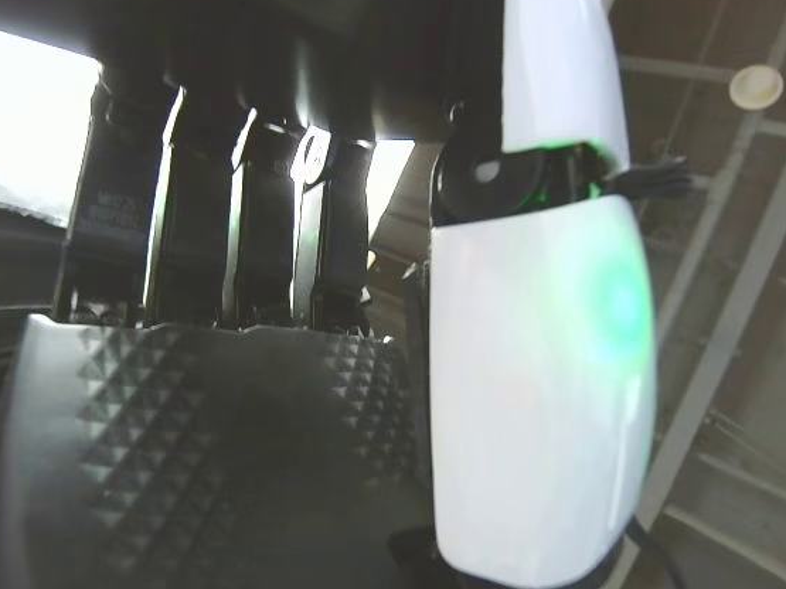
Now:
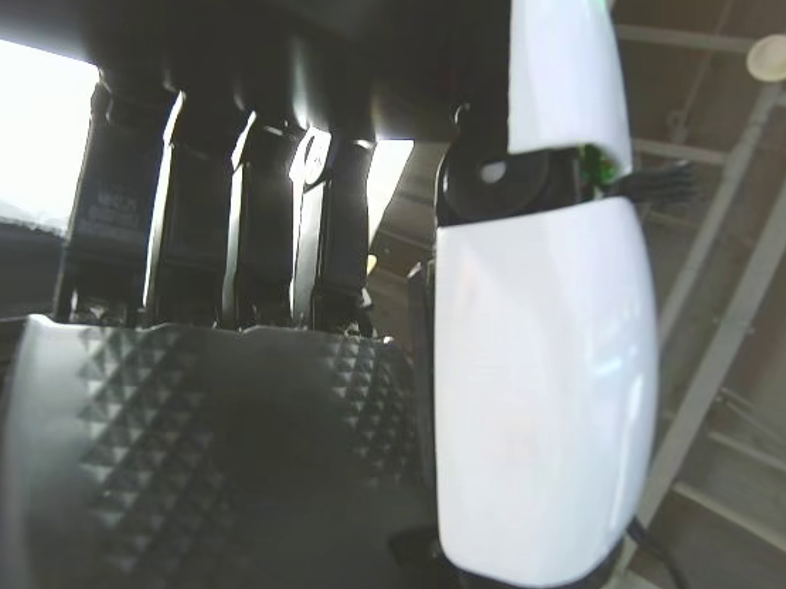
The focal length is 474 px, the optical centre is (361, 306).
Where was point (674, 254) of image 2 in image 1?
[661, 276]
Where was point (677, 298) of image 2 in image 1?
[665, 318]
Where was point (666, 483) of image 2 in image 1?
[657, 505]
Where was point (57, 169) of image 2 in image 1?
[53, 154]
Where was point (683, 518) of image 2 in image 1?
[675, 541]
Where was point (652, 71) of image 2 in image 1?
[637, 99]
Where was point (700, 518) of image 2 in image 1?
[691, 542]
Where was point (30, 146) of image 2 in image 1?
[27, 129]
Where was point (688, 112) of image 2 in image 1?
[673, 139]
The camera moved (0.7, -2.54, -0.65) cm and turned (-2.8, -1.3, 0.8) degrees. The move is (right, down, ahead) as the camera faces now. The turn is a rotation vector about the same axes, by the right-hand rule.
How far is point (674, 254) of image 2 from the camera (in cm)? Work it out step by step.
In image 1: (661, 276)
Lens distortion: small
Corrected for the turn = (661, 276) rotated by (2.8, 1.3, -0.8) degrees = (677, 248)
Disparity in y = 248 - 254 = -6 px, too small to triangulate
Depth by eye ≈ 209.0 cm
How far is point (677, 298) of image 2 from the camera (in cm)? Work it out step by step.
In image 1: (665, 318)
Lens distortion: small
Corrected for the turn = (665, 318) rotated by (2.8, 1.3, -0.8) degrees = (680, 290)
Disparity in y = 290 - 298 = -8 px, too small to triangulate
Depth by eye ≈ 175.9 cm
